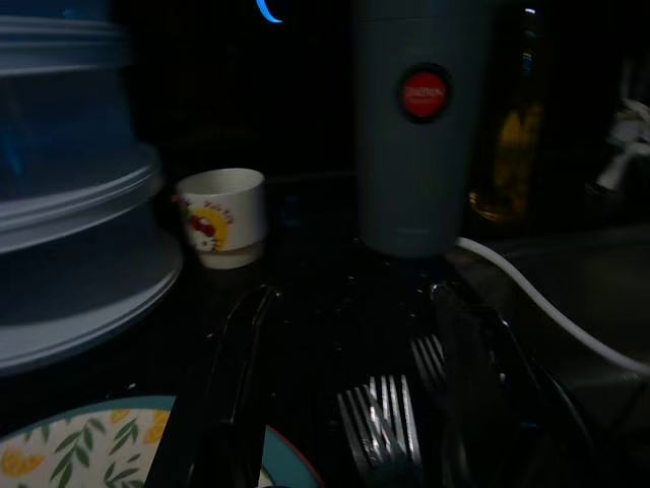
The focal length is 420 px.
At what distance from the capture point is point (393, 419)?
0.771 ft

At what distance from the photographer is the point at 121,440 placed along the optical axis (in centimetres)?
21.2

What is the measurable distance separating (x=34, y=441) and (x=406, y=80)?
0.345 m

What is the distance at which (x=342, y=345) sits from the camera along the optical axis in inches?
12.15

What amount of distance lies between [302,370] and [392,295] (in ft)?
0.392

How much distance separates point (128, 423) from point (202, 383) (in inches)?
7.38

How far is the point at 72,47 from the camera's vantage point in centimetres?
26.2

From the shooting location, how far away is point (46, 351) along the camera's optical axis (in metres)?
0.301

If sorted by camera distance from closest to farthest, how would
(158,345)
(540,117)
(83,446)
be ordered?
(83,446) → (158,345) → (540,117)

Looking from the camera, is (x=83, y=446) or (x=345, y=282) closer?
(x=83, y=446)

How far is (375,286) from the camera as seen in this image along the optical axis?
1.255 ft

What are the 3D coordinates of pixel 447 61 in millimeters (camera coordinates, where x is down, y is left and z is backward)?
(-146, -96, -338)

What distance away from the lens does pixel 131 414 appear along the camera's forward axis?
0.225 metres

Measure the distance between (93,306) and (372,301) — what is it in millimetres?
228

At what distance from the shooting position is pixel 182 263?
0.400m

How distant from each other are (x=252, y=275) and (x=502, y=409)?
35.2cm

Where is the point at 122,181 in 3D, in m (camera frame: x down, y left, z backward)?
(-0.045, 0.157, -0.315)

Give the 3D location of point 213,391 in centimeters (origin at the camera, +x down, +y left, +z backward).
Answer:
(2.5, 1.9, -6.8)

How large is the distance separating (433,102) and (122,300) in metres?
0.308

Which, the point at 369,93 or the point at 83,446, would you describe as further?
the point at 369,93

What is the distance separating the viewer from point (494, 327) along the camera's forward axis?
81 mm

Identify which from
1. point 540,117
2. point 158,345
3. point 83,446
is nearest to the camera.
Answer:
point 83,446

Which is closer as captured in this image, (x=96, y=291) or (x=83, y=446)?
(x=83, y=446)
